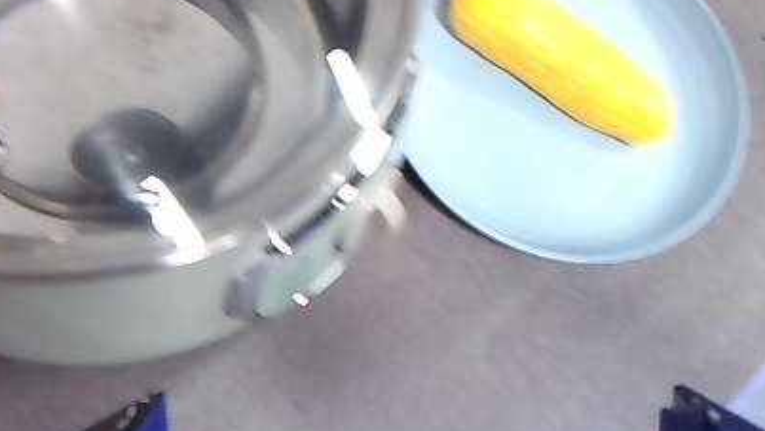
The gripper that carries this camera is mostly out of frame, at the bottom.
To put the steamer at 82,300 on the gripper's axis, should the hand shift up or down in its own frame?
down
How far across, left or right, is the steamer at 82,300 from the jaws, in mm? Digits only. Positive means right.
-105
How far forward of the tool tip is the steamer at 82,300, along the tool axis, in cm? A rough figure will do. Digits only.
13
